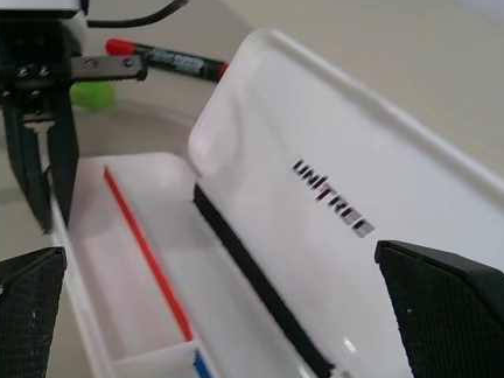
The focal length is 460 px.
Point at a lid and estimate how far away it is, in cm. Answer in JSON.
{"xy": [315, 169], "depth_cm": 19.9}
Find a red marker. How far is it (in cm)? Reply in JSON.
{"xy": [188, 64], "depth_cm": 40.3}
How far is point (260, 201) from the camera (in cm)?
22.2
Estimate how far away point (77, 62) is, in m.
0.237
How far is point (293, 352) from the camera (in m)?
0.208
